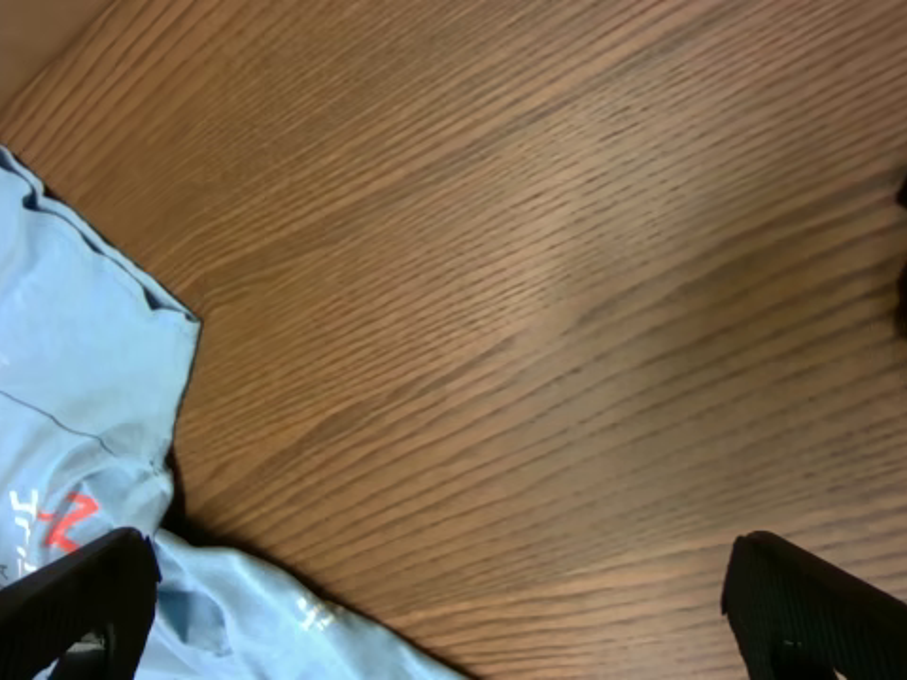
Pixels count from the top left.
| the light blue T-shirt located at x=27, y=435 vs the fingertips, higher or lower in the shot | higher |
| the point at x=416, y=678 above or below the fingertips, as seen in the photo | below |
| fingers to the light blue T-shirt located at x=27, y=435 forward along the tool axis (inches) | 11.1 |
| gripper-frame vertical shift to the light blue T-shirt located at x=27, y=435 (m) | down 0.167 |
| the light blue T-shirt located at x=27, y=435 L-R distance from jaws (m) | left 0.290 |
